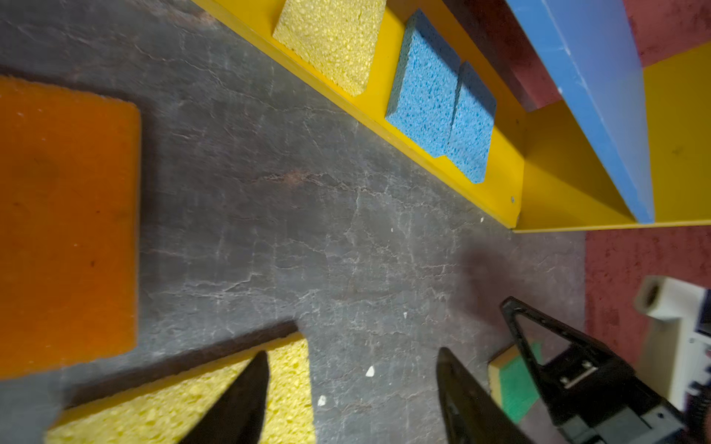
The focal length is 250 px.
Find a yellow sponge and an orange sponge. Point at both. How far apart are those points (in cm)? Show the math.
Yellow sponge: pixel (329, 30), depth ≈ 19.0 cm
Orange sponge: pixel (70, 134), depth ≈ 11.3 cm
Gap across the image ≈ 14.8 cm
Depth gap = 19.0 - 11.3 = 7.7 cm
Total distance = √(gap across the image² + depth gap²) = √(14.8² + 7.7²) = 16.7 cm
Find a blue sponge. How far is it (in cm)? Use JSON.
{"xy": [420, 105], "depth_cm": 24.6}
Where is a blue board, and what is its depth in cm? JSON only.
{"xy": [578, 33], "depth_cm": 15.2}
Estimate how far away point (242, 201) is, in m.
0.17
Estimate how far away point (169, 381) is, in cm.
13.4
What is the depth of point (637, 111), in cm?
26.9
